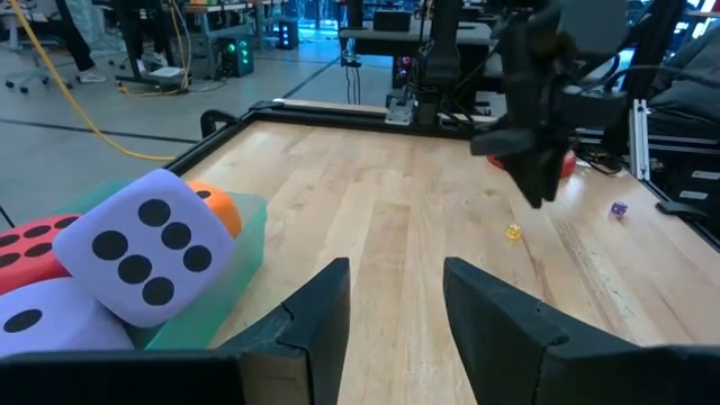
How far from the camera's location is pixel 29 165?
2.413 m

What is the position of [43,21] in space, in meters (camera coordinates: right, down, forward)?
(-3.319, -1.912, 3.753)

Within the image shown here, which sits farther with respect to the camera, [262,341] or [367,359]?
[367,359]

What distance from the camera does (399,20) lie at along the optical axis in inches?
42.32

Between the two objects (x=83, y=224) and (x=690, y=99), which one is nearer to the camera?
(x=83, y=224)

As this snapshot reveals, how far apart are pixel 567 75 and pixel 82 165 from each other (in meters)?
2.959

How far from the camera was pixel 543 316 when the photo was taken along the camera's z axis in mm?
67

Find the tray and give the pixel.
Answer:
[214,291]

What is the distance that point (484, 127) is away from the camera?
28.61 inches

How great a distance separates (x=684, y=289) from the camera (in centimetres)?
37.5

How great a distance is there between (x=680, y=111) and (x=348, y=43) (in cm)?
127.1

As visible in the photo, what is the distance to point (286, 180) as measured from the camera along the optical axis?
0.551 m

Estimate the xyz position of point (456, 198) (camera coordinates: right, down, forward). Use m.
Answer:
(0.133, -0.011, 0.522)

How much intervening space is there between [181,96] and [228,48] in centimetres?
104.9

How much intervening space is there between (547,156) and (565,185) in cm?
22.3

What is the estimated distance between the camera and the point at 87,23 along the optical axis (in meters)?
4.333

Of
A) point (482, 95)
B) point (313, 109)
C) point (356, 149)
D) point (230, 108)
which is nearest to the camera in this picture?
point (356, 149)

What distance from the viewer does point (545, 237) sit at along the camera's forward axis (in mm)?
447
